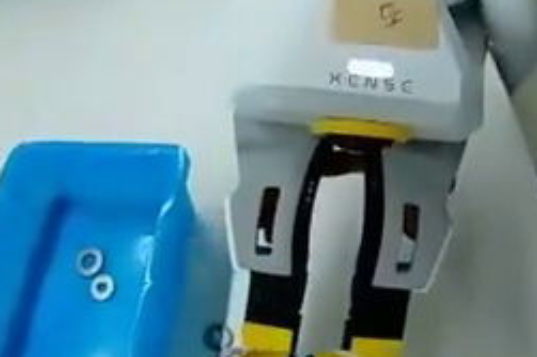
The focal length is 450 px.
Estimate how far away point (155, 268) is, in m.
0.200
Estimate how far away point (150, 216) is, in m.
0.272
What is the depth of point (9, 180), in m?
0.234
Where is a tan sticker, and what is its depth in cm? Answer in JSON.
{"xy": [381, 18], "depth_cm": 9.9}
